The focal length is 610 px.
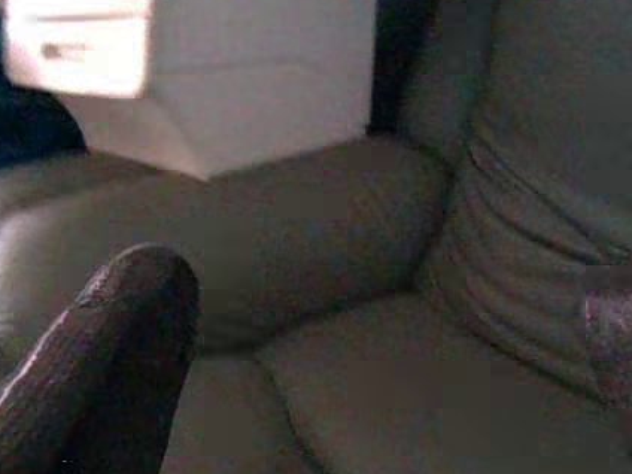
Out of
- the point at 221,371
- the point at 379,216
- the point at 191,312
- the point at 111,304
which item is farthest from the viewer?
the point at 379,216

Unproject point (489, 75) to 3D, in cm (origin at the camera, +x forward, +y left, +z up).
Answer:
(75.4, -21.7, 20.2)

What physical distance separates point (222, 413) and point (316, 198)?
11.10 inches

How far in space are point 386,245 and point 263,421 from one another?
0.939 feet

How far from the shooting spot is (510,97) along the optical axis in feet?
2.348

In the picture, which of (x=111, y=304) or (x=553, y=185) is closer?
(x=111, y=304)

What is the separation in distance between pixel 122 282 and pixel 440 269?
0.714m

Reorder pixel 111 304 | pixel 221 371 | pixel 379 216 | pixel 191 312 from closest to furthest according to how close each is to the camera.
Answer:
1. pixel 111 304
2. pixel 191 312
3. pixel 221 371
4. pixel 379 216

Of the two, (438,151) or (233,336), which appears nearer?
(233,336)

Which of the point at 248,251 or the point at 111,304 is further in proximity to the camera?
the point at 248,251

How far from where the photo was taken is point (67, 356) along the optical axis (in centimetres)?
6.8

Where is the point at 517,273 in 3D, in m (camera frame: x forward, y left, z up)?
(0.685, -0.230, -0.042)

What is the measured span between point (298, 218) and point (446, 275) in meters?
0.204

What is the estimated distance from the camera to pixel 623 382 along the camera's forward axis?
8.5 cm

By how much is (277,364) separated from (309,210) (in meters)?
0.182

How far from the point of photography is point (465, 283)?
2.412 ft

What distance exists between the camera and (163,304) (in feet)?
0.276

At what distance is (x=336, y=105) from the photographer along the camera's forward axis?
2.634 ft

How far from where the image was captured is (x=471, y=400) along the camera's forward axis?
60.4 cm

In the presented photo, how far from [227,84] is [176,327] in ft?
2.009

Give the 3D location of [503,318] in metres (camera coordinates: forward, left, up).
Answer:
(0.690, -0.215, -0.094)

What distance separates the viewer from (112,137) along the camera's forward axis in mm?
861

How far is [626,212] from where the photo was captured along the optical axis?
1.989 feet
